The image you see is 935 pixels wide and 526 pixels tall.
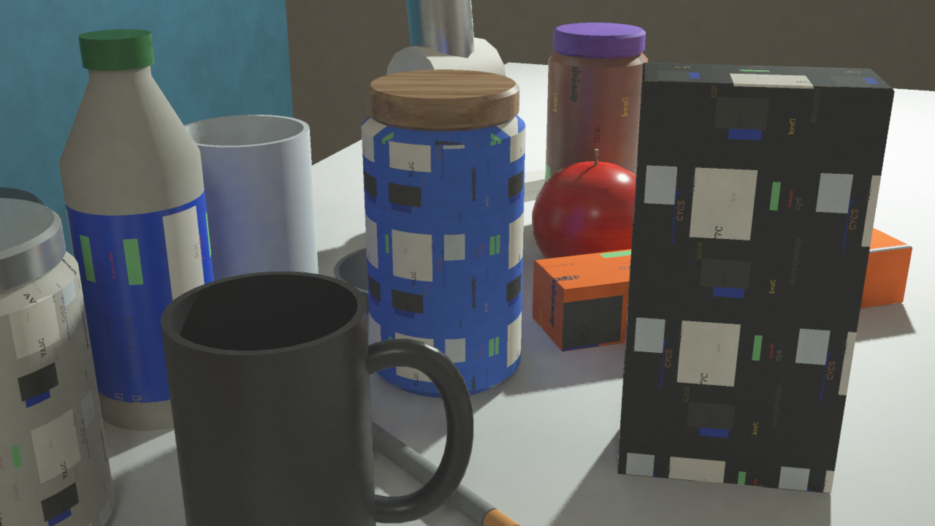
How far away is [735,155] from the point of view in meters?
0.375

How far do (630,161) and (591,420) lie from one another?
10.26 inches

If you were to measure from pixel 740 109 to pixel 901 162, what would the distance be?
600 mm

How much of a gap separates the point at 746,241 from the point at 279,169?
10.13 inches

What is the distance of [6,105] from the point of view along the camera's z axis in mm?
1002

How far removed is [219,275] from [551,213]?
20.3 cm

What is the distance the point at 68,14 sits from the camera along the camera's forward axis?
1063 mm

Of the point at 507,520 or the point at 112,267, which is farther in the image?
the point at 112,267

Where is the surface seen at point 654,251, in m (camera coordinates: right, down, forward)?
(0.074, -0.004, 0.394)

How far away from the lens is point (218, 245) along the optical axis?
0.539 meters

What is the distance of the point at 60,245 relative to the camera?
14.09 inches

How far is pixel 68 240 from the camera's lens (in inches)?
43.62

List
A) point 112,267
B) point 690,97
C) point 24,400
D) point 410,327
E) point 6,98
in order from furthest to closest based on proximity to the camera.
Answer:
point 6,98 → point 410,327 → point 112,267 → point 690,97 → point 24,400

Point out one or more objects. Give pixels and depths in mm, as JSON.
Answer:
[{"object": "mug", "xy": [293, 405], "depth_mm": 312}, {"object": "box", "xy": [748, 269], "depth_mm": 391}]

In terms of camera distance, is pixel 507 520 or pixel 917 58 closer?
pixel 507 520

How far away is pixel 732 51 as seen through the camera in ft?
11.866

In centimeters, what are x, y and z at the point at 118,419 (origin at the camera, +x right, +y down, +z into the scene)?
(-16.5, 7.4, 47.0)

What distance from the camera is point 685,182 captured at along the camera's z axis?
15.04 inches
